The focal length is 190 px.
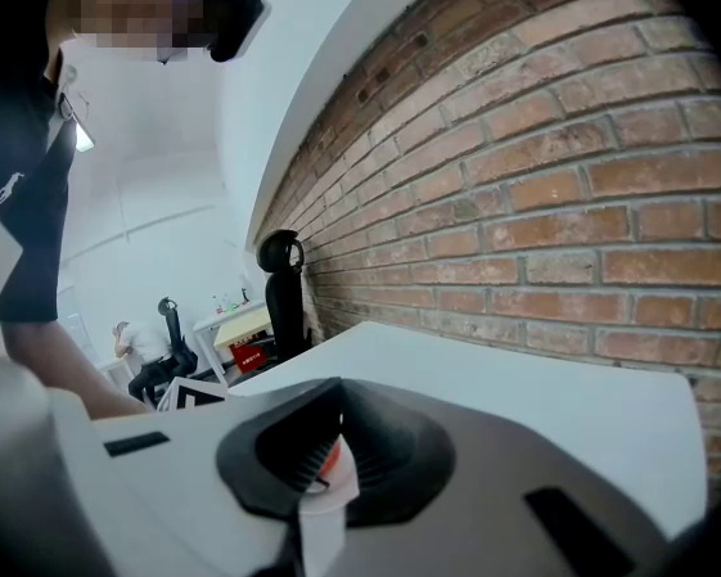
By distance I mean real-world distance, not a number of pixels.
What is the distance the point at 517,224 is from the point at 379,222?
12.31 inches

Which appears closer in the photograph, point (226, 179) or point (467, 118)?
point (467, 118)

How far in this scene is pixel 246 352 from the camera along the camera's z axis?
1.708 meters

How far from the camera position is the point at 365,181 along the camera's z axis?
464 millimetres

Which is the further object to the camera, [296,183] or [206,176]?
[206,176]

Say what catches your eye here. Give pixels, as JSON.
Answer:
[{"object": "bench", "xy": [548, 396]}, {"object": "brick wall", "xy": [562, 190]}]

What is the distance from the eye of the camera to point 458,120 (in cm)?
24.5

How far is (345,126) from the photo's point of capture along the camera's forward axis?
43.5 cm

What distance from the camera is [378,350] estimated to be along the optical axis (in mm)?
477

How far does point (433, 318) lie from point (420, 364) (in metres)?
0.119

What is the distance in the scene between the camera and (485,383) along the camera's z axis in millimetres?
272

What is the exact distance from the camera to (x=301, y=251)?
0.788m

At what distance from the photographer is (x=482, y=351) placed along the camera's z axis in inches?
13.49

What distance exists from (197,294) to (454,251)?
2.490 meters

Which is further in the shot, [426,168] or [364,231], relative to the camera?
[364,231]

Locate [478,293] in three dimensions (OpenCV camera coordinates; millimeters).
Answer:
(225, 10, 339)

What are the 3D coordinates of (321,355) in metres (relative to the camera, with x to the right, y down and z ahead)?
(-0.108, 0.190, 0.528)

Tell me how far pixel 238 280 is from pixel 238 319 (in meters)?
0.899
